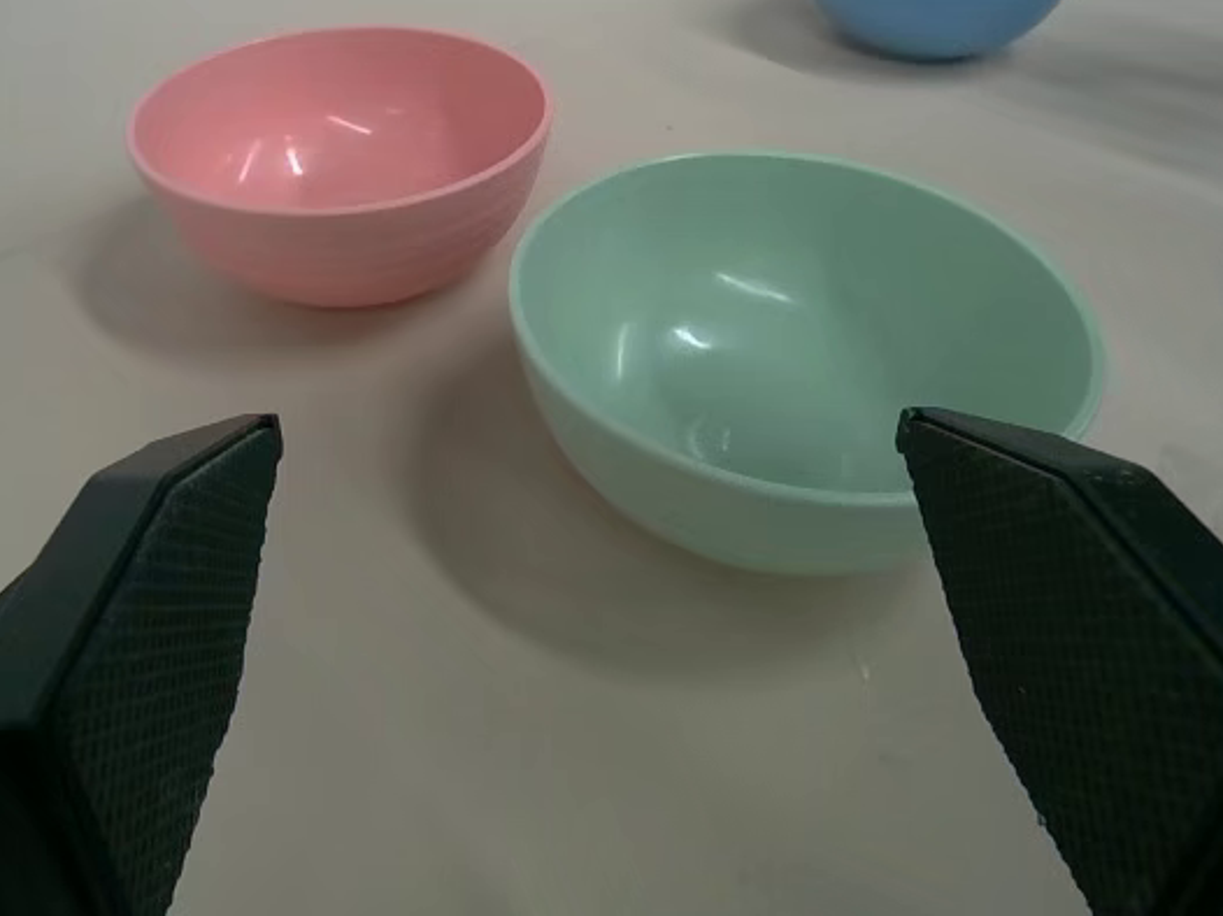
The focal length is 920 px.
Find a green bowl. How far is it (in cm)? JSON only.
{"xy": [807, 356], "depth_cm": 26.0}
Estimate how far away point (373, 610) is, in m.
0.21
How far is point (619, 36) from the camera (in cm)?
47.6
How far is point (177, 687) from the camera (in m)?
0.07
